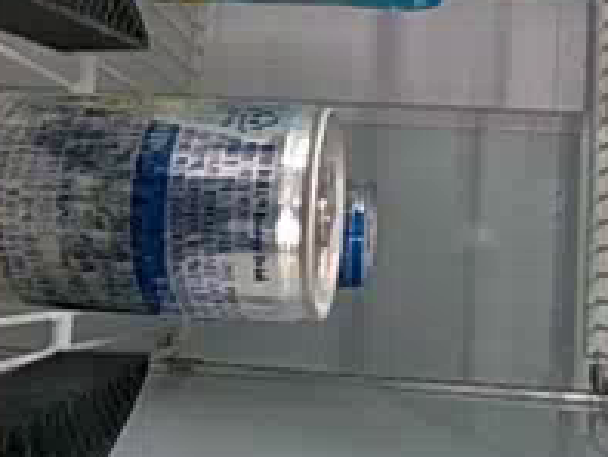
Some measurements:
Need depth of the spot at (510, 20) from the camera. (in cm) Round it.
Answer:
45cm
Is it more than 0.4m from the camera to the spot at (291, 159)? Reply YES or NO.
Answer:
NO
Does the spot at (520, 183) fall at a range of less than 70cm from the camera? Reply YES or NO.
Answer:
YES
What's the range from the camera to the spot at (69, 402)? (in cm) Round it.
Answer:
15cm
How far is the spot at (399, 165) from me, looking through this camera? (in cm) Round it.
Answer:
47cm
